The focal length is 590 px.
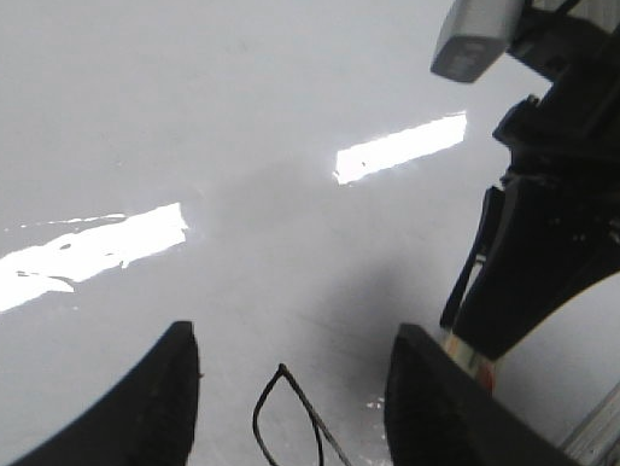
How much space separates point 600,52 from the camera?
0.729 feet

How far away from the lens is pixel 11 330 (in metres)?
0.247

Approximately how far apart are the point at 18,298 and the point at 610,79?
25.1cm

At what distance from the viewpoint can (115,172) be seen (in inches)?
12.09

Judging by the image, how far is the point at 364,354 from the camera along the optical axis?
32.0 cm

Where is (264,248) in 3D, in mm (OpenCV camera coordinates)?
(-25, 8, 326)

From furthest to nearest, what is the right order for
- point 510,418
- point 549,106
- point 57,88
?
point 57,88
point 549,106
point 510,418

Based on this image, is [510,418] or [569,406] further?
[569,406]

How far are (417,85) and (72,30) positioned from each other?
26.8cm

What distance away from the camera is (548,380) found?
0.374 meters

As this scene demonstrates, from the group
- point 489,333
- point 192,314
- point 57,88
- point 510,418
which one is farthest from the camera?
point 57,88

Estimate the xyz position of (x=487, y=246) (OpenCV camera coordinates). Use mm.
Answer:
(78, 6, 264)

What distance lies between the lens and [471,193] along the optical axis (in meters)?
0.438

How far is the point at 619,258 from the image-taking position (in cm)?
23.6

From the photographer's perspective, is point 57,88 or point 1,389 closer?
point 1,389

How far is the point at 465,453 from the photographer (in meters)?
0.076

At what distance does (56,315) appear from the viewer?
0.258 m

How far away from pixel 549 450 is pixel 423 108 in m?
0.418

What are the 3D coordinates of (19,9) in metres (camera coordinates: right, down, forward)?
(-0.167, -0.128, 0.333)

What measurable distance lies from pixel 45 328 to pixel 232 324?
8.4 cm

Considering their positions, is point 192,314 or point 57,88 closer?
point 192,314

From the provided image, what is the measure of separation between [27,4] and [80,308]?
192 millimetres

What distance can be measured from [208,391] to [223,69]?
0.213 meters
